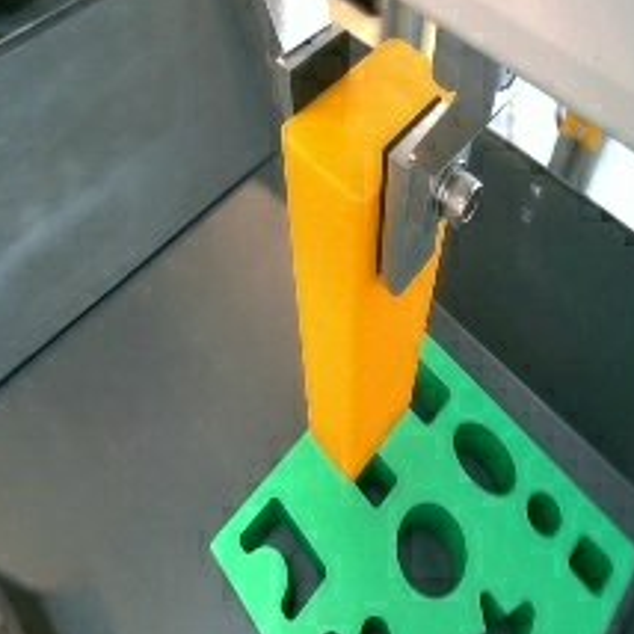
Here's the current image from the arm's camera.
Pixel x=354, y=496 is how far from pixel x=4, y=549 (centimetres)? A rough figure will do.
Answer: Around 31 cm.
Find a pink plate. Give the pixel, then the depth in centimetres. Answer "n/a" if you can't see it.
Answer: n/a
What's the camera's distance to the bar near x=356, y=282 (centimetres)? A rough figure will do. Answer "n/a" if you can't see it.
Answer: Its depth is about 14 cm.
